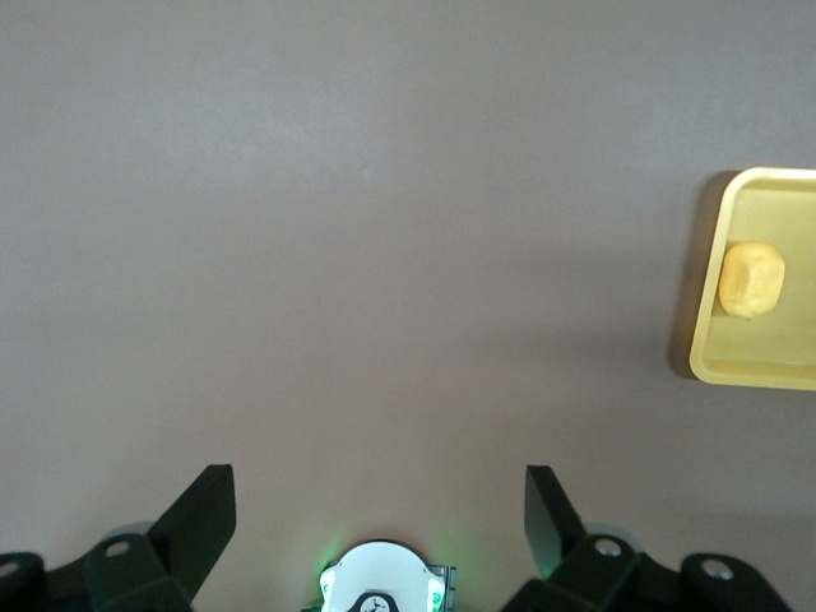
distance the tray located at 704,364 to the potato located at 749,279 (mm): 117
